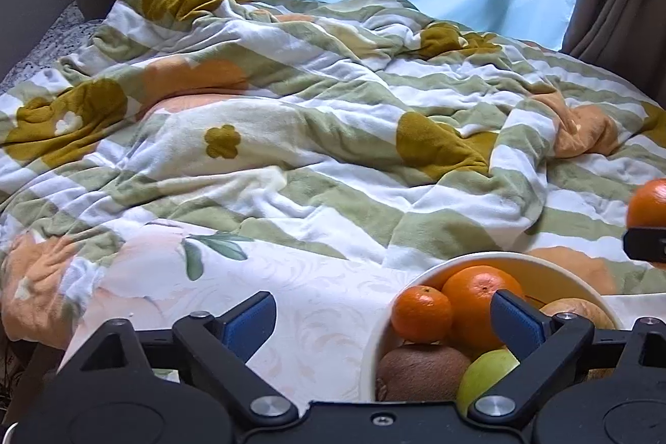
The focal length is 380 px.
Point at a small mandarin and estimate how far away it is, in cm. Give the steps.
Position in the image: (422, 314)
Opposite edges: (390, 314), (452, 314)
Size in the image = 452 - 390 = 62 px
Actual size ≈ 3.6 cm
Depth = focal length · actual size / size in the image = 380 · 3.6 / 62 = 22.1 cm
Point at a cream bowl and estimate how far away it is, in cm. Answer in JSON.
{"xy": [561, 274], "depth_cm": 26.0}
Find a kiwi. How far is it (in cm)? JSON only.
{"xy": [424, 374], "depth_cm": 19.7}
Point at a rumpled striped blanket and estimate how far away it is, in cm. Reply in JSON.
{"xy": [307, 139], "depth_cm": 62.2}
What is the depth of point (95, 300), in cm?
23.8
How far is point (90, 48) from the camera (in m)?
0.673
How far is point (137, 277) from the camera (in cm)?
26.1
